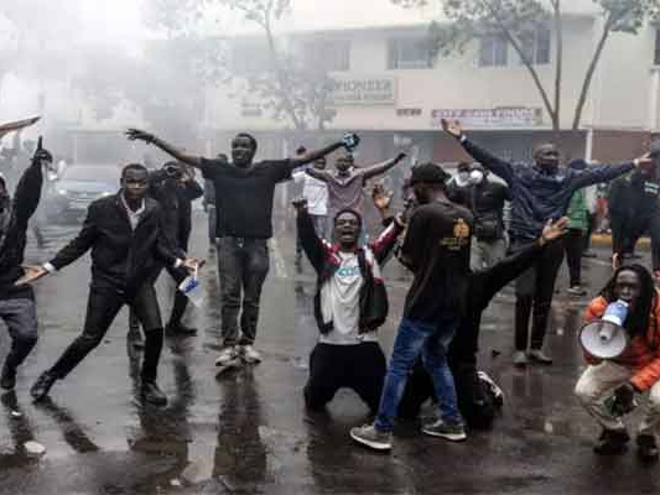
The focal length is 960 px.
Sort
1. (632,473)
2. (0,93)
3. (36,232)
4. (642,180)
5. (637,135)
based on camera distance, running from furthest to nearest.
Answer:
1. (637,135)
2. (0,93)
3. (36,232)
4. (642,180)
5. (632,473)

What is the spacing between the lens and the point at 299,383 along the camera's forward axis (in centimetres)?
662

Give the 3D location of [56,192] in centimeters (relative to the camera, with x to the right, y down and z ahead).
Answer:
(-525, -106, 1842)

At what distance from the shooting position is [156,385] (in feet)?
20.0

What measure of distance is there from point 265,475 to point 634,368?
215 cm

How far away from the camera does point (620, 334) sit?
16.9ft

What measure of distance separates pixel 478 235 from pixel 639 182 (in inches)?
173

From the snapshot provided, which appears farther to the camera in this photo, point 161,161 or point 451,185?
point 161,161

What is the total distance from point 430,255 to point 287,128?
77.9ft

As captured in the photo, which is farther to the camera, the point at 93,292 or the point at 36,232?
the point at 36,232

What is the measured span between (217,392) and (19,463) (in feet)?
5.58

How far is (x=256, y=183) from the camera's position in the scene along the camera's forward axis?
6855mm

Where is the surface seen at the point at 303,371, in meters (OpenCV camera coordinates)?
(-0.19, 0.90, 6.95)

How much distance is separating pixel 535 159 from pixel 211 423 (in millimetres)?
3396

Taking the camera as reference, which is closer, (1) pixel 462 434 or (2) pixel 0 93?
(1) pixel 462 434

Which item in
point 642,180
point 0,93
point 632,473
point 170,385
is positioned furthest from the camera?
point 0,93

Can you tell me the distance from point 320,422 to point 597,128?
20560mm

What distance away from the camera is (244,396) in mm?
6214

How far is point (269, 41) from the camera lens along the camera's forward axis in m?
24.7

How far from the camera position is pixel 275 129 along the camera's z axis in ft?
95.7

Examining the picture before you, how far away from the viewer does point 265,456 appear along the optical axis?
16.7 feet

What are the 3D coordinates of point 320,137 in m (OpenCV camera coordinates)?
(-0.28, -3.06, 26.84)

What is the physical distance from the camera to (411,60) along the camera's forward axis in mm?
27102
